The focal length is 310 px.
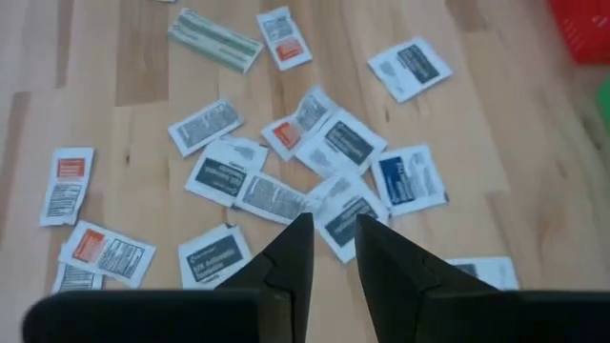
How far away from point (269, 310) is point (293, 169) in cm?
20.6

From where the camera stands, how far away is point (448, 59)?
0.273 metres

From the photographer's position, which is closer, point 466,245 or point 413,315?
point 413,315

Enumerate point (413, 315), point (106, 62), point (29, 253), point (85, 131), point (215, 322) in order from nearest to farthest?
point (215, 322), point (413, 315), point (29, 253), point (85, 131), point (106, 62)

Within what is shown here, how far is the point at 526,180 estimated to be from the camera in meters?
0.240

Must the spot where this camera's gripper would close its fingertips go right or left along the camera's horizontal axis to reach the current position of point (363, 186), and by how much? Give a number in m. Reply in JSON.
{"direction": "right", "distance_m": 0.032}

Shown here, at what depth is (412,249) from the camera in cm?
7.8

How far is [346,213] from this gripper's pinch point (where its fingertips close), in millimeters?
124

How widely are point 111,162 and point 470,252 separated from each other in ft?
0.930

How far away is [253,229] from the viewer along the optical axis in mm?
230

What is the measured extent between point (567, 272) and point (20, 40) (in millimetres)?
493

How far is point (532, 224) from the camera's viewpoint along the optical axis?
0.230 metres

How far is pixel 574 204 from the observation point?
23.4 cm

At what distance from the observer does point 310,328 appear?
8.25 inches

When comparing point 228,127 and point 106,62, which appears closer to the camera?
point 228,127

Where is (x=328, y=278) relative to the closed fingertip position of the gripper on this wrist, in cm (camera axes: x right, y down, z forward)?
(0.4, 5.5, 11.0)

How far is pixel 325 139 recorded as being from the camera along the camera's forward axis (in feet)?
0.814

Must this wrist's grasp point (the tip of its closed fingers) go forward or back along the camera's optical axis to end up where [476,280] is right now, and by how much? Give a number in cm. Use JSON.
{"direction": "back", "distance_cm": 4.6}

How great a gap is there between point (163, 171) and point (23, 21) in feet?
0.697

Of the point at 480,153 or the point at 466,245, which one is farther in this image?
the point at 480,153

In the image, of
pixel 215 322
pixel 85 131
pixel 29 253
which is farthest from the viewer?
pixel 85 131

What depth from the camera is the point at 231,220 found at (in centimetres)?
23.2

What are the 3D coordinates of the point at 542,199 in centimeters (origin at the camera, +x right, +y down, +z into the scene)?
(18.0, 1.9, 23.5)

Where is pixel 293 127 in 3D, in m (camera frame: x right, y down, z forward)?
(-0.011, -0.038, 0.252)

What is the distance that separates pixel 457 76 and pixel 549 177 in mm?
109

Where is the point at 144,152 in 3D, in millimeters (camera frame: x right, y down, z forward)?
(-131, -17, 249)

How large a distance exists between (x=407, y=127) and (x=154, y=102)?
213mm
